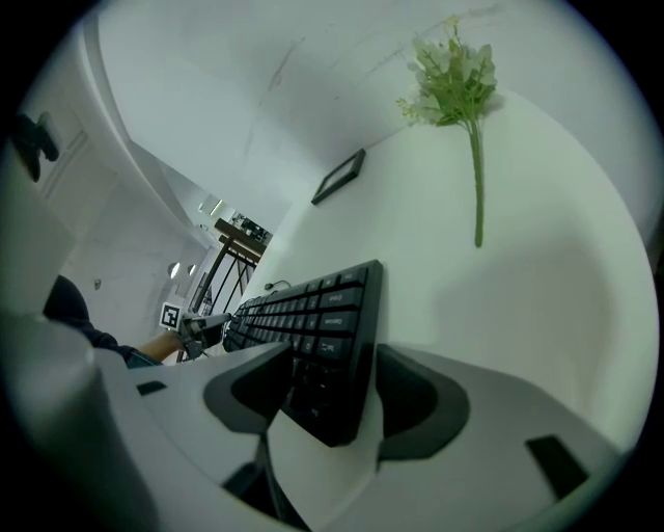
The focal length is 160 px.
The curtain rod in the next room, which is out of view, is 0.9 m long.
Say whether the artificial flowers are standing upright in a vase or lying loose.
They are lying loose on the white surface, with no vase.
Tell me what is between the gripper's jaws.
A black keyboard is between the gripper's jaws.
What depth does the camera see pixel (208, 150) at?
504 millimetres
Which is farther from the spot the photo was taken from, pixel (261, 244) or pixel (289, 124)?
pixel (261, 244)
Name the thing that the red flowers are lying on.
The flowers are not red but whitish with green stems, and they lie on a white tabletop.
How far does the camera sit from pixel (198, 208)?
3567 millimetres
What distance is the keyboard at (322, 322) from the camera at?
111 millimetres
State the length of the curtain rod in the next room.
0.9 m
